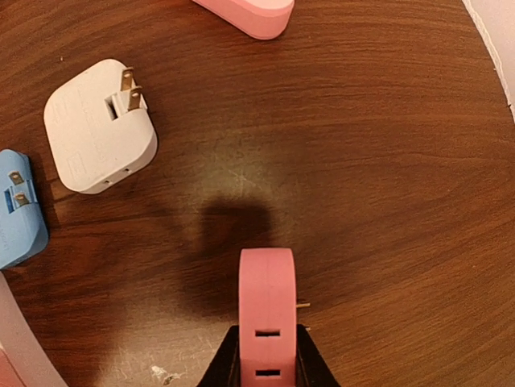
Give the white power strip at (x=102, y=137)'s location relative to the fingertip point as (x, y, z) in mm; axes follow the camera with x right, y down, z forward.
-80, -81, 26

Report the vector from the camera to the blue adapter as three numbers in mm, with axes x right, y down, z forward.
-130, 23, 109

